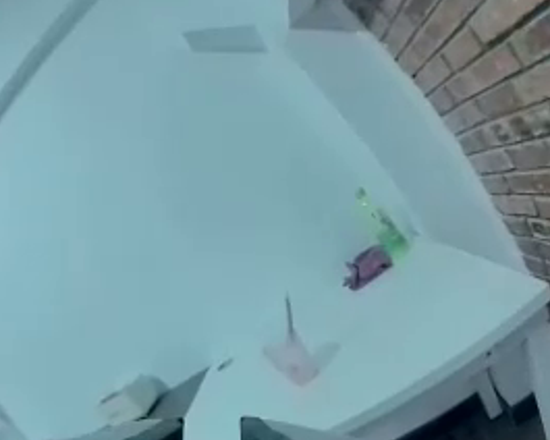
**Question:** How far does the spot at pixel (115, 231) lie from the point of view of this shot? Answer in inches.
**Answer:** 38.0 inches

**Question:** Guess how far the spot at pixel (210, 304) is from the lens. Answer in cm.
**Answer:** 96.3 centimeters

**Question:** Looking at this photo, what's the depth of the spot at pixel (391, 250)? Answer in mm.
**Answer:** 803 millimeters

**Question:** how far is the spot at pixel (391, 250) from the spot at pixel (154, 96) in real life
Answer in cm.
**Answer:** 83.7 centimeters

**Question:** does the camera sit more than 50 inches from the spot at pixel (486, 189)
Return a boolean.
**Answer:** false

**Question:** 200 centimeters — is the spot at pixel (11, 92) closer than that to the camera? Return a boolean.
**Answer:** true

